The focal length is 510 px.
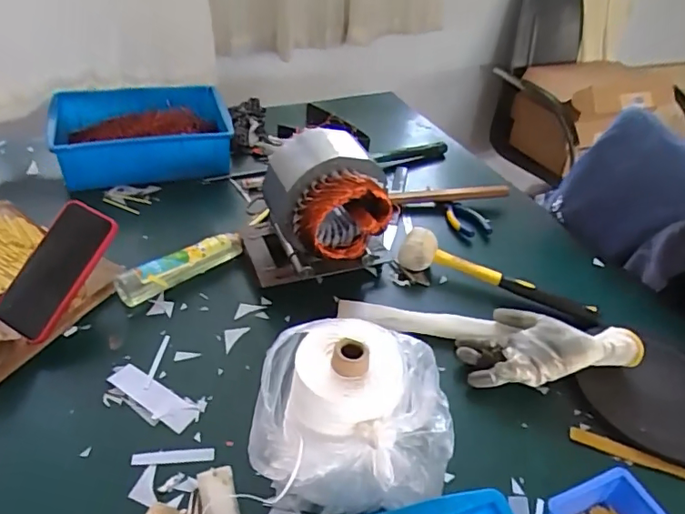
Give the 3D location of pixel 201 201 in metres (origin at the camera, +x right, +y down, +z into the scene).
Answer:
(-0.227, -0.089, 0.818)

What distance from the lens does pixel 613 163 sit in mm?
868

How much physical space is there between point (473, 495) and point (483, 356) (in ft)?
0.733

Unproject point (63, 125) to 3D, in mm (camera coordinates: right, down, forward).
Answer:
(-460, -215, 832)

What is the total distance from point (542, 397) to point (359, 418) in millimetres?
306

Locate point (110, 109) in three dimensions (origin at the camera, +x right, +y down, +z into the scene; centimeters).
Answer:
(-38.4, -24.4, 83.9)

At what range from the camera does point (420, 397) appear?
0.428m

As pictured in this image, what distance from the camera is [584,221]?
881 mm

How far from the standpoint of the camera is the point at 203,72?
947mm

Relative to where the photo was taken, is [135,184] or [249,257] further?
[135,184]

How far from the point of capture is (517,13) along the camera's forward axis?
2.024 meters

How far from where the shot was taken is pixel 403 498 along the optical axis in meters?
0.417

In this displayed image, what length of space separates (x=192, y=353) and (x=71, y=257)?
112.4 cm

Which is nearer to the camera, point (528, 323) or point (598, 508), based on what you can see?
point (598, 508)

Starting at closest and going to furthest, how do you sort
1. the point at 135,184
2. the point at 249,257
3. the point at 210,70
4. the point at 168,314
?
1. the point at 168,314
2. the point at 249,257
3. the point at 135,184
4. the point at 210,70

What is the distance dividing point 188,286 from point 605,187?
68.9cm

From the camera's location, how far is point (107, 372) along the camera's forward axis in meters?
0.564

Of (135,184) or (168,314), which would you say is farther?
(135,184)

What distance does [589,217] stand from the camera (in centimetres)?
87.7

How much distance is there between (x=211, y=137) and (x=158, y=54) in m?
0.217

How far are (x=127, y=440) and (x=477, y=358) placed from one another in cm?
40.0

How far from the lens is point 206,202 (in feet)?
2.675

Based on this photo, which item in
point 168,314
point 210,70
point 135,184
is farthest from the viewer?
point 210,70
